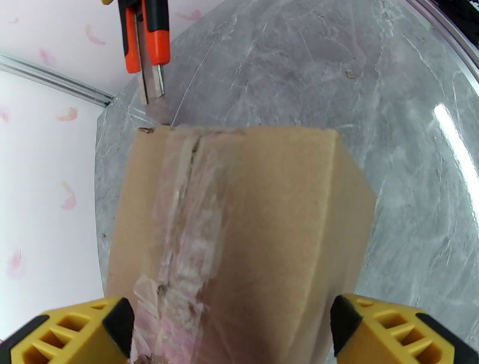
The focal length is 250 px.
Input: How much more must the gripper move forward for its fingers to be level with the orange knife seen at (145, 36)? Give it in centimetres. Leave out the unit.
Output: 7.9
Input: Aligning with the orange knife seen at (145, 36). Lateral correction? Vertical correction? Give it in centimetres. Leave out the unit. Use signs: + is right and down.
Output: -5.0, -10.6
